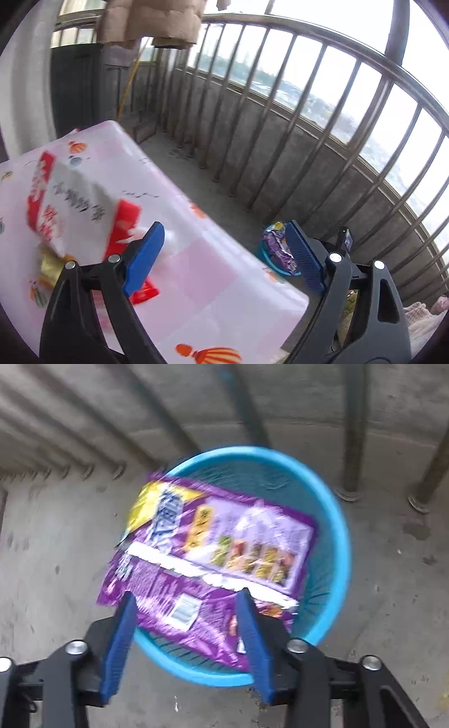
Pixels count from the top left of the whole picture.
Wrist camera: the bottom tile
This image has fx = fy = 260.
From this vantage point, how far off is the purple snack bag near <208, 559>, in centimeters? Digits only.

26.1

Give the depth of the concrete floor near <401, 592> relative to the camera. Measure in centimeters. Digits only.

39.0

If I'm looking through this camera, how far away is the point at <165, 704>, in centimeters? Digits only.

46.0

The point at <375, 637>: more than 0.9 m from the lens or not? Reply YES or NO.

NO

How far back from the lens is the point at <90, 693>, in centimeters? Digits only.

5.9

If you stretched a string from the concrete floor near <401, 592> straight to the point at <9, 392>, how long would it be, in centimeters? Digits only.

88.1

